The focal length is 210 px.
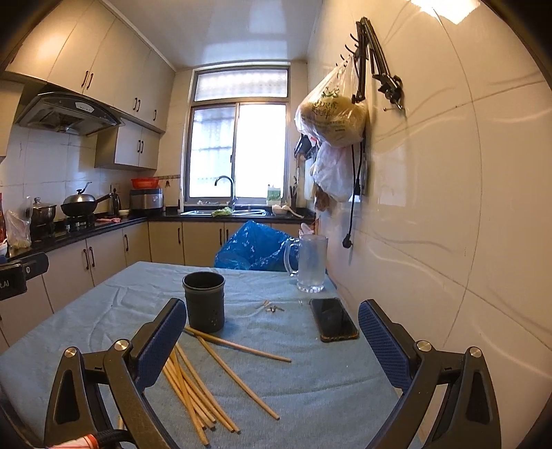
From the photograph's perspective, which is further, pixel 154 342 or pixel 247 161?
pixel 247 161

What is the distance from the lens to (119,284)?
498 mm

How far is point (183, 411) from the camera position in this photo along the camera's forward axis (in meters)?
0.18

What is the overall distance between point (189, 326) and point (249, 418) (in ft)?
0.77

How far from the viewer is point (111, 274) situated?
1153mm

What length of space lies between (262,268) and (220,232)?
0.96 m

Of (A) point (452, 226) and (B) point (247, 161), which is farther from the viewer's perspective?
(B) point (247, 161)

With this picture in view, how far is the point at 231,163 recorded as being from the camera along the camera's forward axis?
214.0cm

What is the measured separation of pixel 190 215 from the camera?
168.0cm

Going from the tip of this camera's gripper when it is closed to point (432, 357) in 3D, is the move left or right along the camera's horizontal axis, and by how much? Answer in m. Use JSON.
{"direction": "right", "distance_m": 0.059}

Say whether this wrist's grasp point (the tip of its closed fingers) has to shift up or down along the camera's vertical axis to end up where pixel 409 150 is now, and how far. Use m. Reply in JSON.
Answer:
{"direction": "up", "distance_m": 0.240}

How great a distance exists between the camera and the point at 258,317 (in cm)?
43.6

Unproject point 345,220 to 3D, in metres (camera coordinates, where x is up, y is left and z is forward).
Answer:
(0.081, -0.316, 0.878)

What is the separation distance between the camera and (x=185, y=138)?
2034 mm

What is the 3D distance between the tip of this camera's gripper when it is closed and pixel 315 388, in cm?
22.1

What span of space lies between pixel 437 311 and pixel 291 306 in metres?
0.33

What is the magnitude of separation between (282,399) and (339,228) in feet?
2.75

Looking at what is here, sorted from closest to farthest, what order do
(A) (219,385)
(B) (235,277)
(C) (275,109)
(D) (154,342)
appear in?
1. (D) (154,342)
2. (A) (219,385)
3. (B) (235,277)
4. (C) (275,109)

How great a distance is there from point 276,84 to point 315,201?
1789mm

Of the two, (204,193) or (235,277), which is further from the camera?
(204,193)

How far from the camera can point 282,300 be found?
0.52 m

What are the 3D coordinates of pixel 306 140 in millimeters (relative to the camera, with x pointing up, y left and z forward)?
(733, -257, 1440)

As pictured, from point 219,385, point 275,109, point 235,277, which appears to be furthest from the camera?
point 275,109

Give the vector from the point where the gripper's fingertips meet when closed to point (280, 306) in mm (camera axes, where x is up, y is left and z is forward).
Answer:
(-123, -18, 358)

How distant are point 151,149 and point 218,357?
2.31 metres

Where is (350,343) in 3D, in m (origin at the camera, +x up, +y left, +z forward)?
(-0.197, -0.147, 0.347)

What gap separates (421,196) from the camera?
35.8 cm
